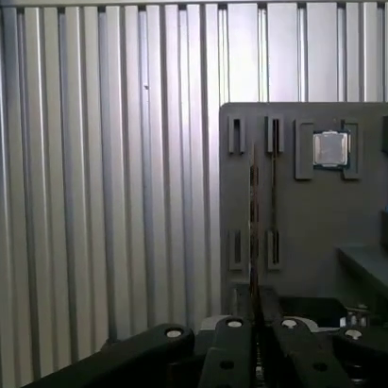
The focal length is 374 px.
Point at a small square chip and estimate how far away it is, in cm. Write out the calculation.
Location: (330, 148)
Endpoints: (331, 130), (331, 167)
Size in pixels = 167 - 130 = 37 px
Actual size: about 3.5 cm
Depth = focal length * actual size / size in pixels = 374 * 3.5 / 37 = 35.4 cm
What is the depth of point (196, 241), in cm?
37.4
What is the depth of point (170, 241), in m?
0.375
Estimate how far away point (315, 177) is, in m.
0.366
